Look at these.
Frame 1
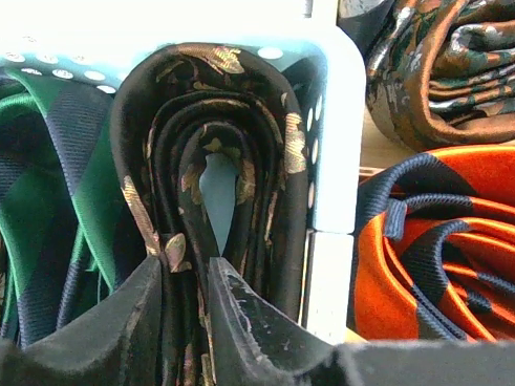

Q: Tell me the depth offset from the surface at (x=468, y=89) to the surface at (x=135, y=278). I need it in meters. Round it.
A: -0.07
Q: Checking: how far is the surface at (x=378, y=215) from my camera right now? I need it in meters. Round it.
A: 0.14
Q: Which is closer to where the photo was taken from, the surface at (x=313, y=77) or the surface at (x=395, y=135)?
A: surface at (x=313, y=77)
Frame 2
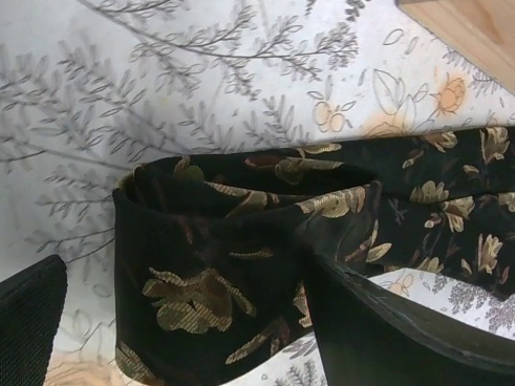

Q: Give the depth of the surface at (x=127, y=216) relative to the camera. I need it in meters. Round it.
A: 0.13
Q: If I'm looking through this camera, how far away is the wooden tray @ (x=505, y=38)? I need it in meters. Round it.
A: 0.21
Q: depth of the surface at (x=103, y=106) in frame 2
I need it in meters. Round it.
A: 0.14
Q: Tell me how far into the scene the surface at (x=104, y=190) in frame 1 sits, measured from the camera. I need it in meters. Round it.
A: 0.15
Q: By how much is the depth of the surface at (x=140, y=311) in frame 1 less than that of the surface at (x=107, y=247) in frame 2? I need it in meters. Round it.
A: 0.06
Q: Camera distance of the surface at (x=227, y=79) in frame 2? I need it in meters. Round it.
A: 0.17
